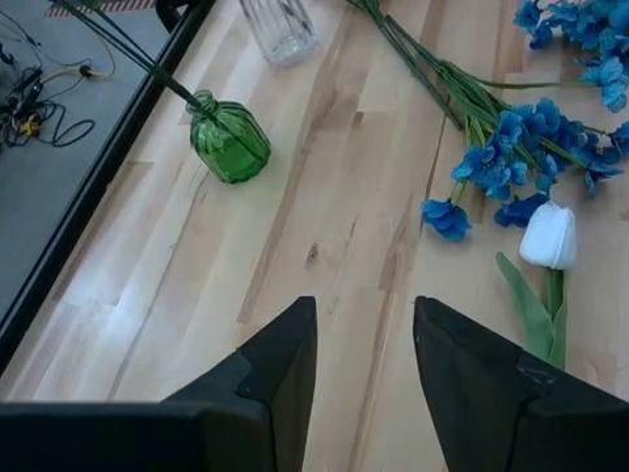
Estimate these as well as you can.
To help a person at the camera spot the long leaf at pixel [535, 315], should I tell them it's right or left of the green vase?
right
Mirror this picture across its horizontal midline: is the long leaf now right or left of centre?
right
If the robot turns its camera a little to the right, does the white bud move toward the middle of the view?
yes
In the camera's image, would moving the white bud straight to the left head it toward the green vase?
yes
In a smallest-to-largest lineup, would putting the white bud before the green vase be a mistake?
no
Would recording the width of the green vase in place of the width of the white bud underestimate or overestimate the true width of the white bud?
overestimate
